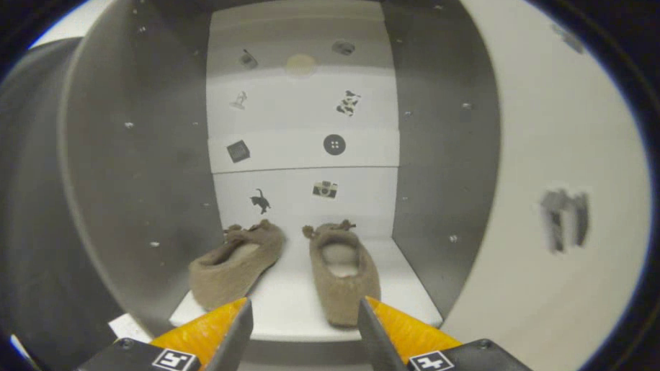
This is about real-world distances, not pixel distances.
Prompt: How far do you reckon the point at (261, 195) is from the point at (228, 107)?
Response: 202 millimeters

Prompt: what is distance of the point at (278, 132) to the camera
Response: 395 millimeters

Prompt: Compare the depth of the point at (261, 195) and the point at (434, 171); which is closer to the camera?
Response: The point at (434, 171)

